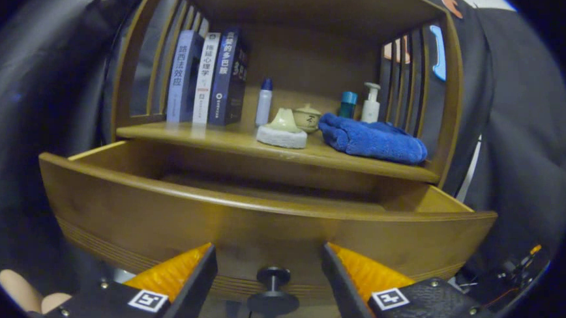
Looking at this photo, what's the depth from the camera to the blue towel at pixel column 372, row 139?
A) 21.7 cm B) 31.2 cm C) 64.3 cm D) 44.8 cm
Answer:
B
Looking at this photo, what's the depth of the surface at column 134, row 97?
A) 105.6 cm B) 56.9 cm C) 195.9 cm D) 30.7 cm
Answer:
B
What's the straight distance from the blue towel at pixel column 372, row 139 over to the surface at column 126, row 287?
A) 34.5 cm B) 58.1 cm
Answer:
A
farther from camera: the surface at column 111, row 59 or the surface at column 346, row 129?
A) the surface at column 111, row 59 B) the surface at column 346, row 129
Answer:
A
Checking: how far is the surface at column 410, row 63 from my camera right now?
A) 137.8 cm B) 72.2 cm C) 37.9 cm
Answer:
C
